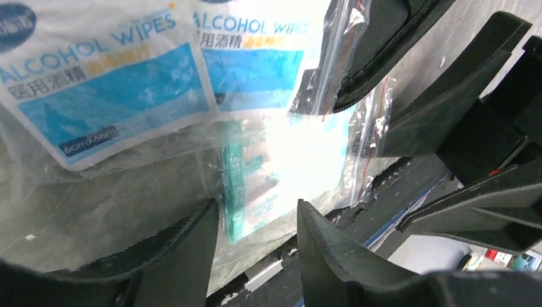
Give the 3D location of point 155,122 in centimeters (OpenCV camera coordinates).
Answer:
(-3.5, -1.0, 10.1)

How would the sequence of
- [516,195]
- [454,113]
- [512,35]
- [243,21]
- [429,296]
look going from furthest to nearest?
[454,113] → [512,35] → [516,195] → [243,21] → [429,296]

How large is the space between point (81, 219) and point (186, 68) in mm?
65

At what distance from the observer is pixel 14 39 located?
7.1 cm

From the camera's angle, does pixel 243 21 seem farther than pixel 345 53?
No

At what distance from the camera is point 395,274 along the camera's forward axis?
0.066 meters

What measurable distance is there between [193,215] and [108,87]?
4.9cm

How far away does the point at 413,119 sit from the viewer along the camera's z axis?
0.211 m

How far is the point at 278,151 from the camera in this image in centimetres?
16.2

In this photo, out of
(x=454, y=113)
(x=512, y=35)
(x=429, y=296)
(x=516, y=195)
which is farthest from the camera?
(x=454, y=113)

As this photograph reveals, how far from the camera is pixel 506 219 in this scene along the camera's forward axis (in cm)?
17.7

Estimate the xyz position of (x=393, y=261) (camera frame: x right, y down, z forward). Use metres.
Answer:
(0.140, 0.123, 0.368)

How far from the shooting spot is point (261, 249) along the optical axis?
7.50 inches

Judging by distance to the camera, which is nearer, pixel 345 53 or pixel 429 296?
pixel 429 296

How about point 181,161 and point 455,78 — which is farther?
point 455,78

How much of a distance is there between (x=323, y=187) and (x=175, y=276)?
5.46 inches

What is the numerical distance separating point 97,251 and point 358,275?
0.322 feet

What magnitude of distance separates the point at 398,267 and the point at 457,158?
0.651ft

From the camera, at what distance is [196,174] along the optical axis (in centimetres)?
13.8

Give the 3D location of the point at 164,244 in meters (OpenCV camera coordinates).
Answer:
(-0.029, 0.025, 0.090)

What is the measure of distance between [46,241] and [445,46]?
0.294 m

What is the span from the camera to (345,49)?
12.9 centimetres

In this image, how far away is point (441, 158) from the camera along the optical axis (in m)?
0.248
